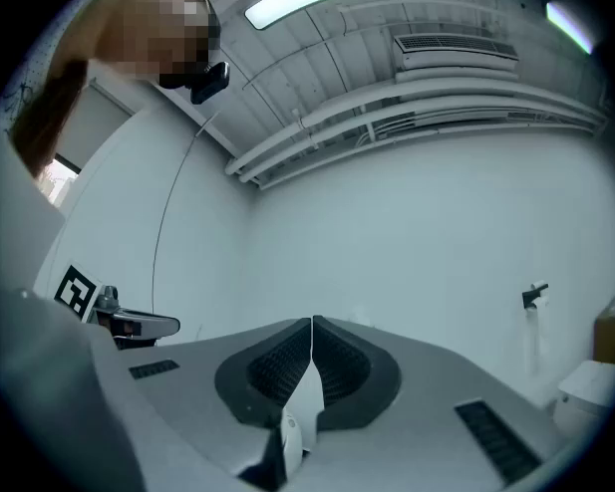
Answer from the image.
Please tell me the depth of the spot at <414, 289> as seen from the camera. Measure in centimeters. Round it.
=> 72 centimeters
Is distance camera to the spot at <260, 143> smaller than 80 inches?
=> yep
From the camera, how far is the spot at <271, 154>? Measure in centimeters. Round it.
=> 156 centimeters
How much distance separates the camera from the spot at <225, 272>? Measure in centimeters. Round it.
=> 126 centimeters
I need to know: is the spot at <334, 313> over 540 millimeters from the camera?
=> yep
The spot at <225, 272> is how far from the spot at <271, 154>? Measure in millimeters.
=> 1364 millimeters
